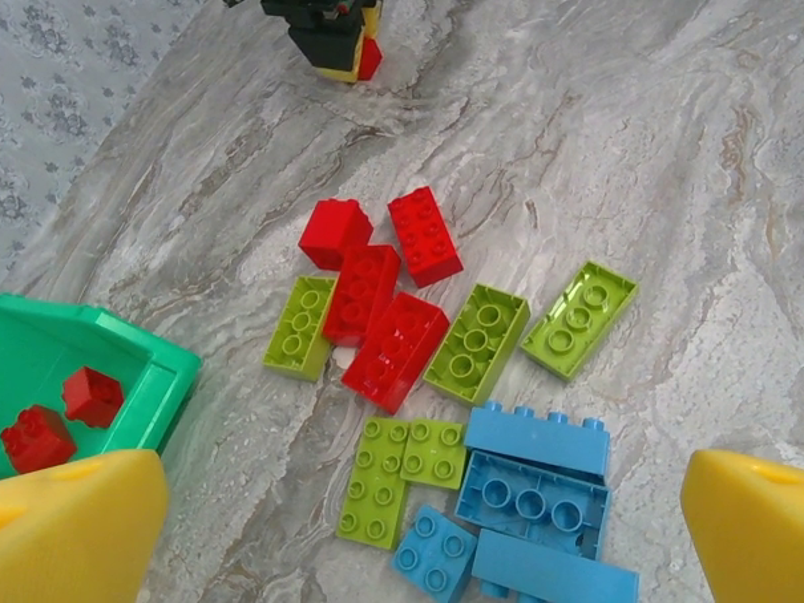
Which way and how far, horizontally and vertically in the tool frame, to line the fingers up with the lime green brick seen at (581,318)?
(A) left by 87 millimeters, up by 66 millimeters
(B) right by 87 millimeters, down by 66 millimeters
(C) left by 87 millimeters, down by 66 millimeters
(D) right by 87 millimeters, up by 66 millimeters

B

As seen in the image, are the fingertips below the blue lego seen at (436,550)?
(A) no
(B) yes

A

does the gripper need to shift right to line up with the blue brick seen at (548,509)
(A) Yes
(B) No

A

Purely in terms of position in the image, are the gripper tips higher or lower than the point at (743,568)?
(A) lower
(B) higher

B

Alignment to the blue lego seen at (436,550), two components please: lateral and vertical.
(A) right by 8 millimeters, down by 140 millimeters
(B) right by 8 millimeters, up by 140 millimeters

A

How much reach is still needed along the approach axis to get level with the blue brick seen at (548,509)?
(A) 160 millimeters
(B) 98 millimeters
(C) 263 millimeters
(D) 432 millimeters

B

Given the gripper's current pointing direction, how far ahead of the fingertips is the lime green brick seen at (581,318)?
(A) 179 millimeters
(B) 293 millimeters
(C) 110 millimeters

A

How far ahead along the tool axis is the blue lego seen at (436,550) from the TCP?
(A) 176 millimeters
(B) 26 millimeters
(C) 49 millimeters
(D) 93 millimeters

D

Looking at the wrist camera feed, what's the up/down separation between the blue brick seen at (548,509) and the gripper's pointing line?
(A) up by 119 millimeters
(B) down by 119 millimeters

B

